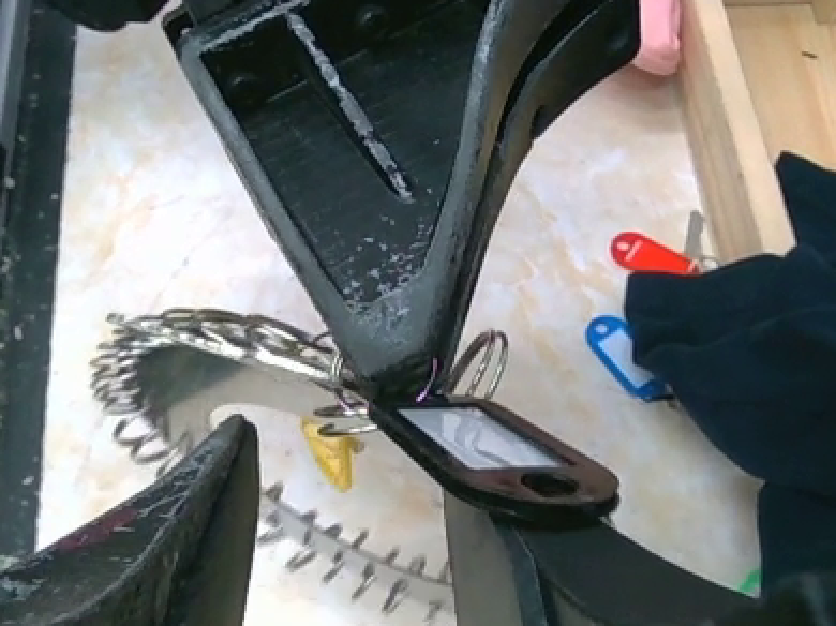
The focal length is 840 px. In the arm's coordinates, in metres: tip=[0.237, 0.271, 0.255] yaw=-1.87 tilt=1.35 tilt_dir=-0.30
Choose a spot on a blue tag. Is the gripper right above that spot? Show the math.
Blue tag: pixel (607, 333)
Going straight down, the gripper lands at: (356, 433)
Gap right in the image ≈ 0.123 m
Gap up in the image ≈ 0.137 m
Image right, in the arm's axes = (cos(yaw), sin(yaw)) = (cos(-1.87), sin(-1.87)) = (-0.295, -0.956)
Image up, in the arm's axes = (-sin(yaw), cos(yaw)) = (0.956, -0.295)
Move = gap right × image right + gap up × image up = 0.123 × (-0.295, -0.956) + 0.137 × (0.956, -0.295) = (0.095, -0.158) m
Target = tip + move = (0.237, 0.271) + (0.095, -0.158) = (0.332, 0.113) m
Length of the move = √(0.095² + (-0.158)²) = 0.184 m
Lined up (within 0.02 m)? 0.184 ≥ 0.02, so no
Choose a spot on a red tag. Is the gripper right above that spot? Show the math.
Red tag: pixel (642, 254)
Going straight down, the gripper lands at: (356, 433)
Gap right in the image ≈ 0.146 m
Gap up in the image ≈ 0.183 m
Image right, in the arm's axes = (cos(yaw), sin(yaw)) = (cos(-1.87), sin(-1.87)) = (-0.295, -0.956)
Image up, in the arm's axes = (-sin(yaw), cos(yaw)) = (0.956, -0.295)
Move = gap right × image right + gap up × image up = 0.146 × (-0.295, -0.956) + 0.183 × (0.956, -0.295) = (0.132, -0.194) m
Target = tip + move = (0.237, 0.271) + (0.132, -0.194) = (0.369, 0.077) m
Length of the move = √(0.132² + (-0.194)²) = 0.235 m
Lined up (within 0.02 m)? 0.235 ≥ 0.02, so no
